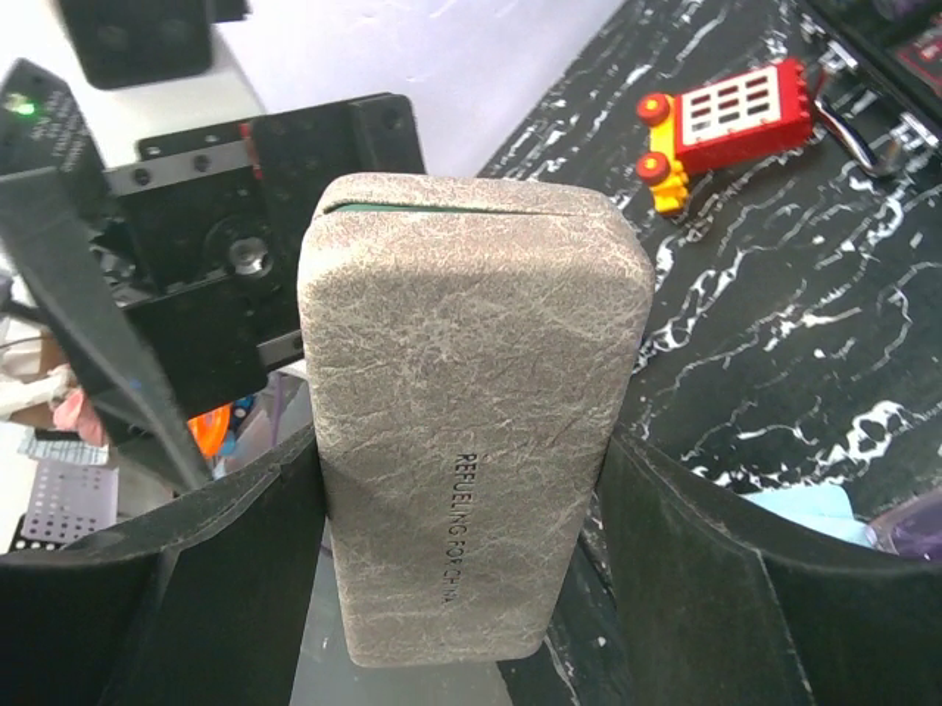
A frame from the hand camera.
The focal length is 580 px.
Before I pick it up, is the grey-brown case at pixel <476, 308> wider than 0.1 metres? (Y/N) N.
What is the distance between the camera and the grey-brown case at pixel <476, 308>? In camera coordinates, the grey-brown case at pixel <476, 308> has a depth of 4.0 inches.
